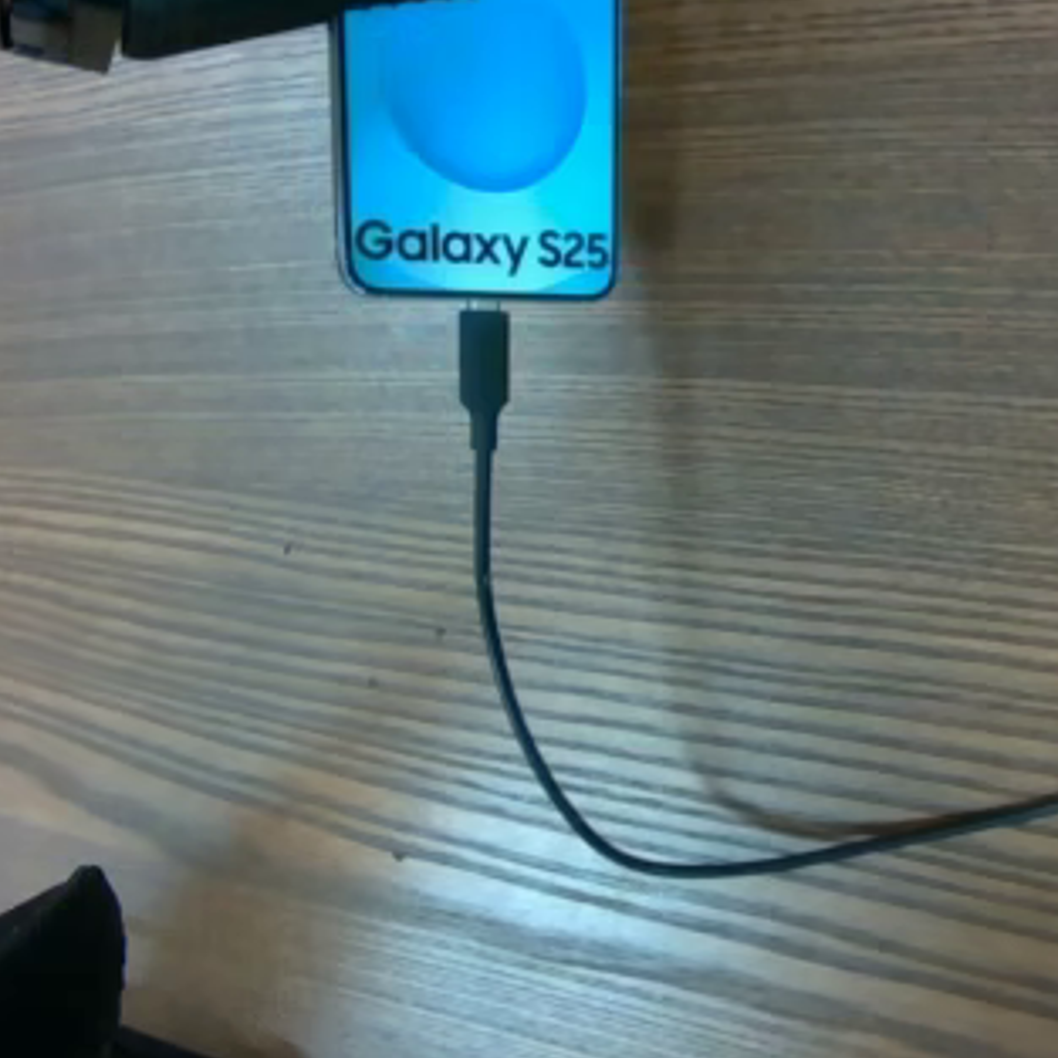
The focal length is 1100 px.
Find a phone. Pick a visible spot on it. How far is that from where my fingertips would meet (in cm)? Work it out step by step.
Where the fingertips would meet: pixel (649, 944), depth ≈ 9.5 cm
Phone: pixel (478, 76), depth ≈ 24.9 cm
Ahead = object depth − fingertip depth = 24.9 − 9.5 = 15.4 cm
Right of the fingertips ≈ -3.9 cm
Down from the fingertips ≈ -14.1 cm
Distance = √(ahead² + right² + down²) = √(15.4² + (-3.9)² + (-14.1)²) = 21.2 cm
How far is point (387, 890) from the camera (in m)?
0.377
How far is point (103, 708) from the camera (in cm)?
41.9
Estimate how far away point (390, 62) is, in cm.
24.5
